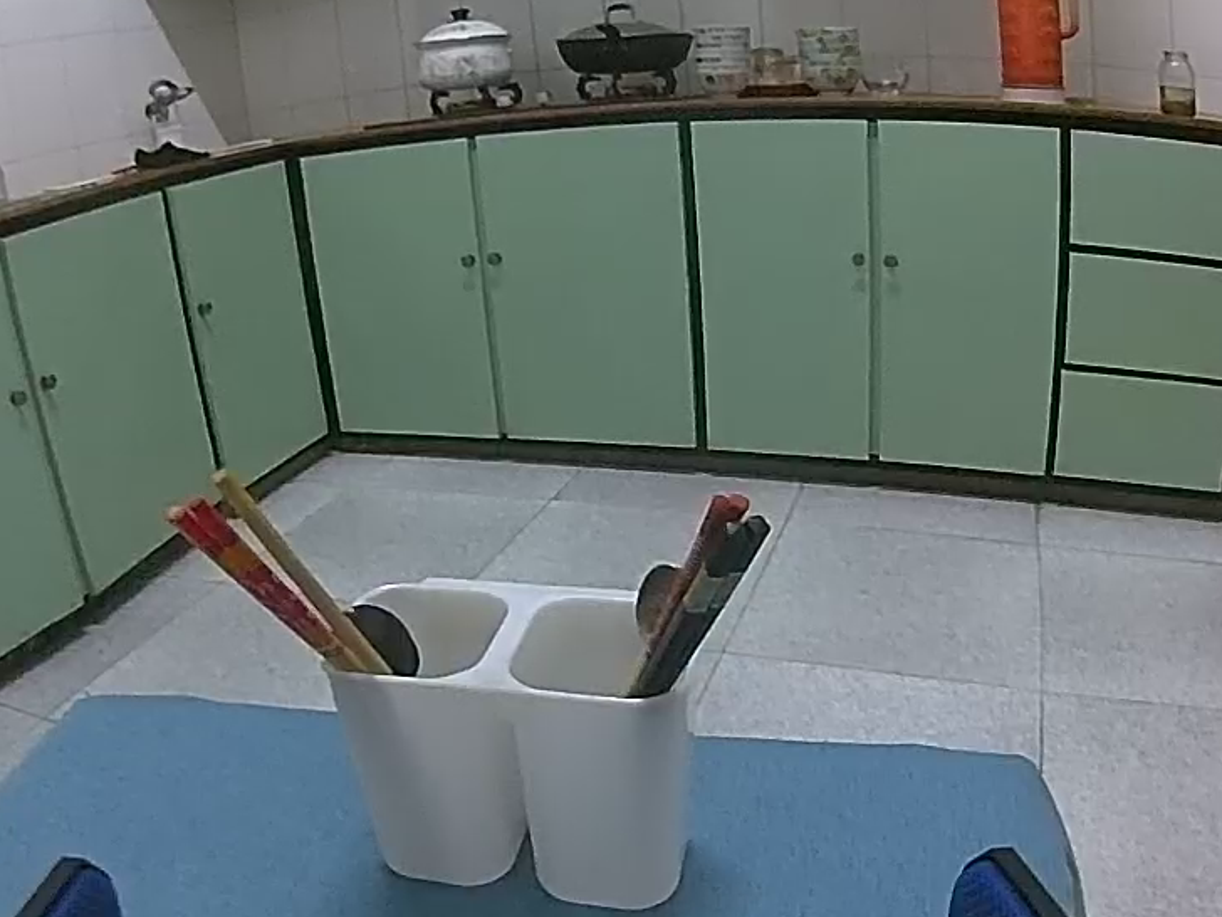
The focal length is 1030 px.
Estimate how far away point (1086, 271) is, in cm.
167.9
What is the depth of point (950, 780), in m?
0.496
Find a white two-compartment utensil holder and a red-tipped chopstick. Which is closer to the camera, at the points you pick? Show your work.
White two-compartment utensil holder: at (511, 738), depth ~ 40.9 cm
Red-tipped chopstick: at (193, 518), depth ~ 35.4 cm
Comparison: 35.4 < 40.9
Answer: red-tipped chopstick
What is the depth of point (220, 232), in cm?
208.1
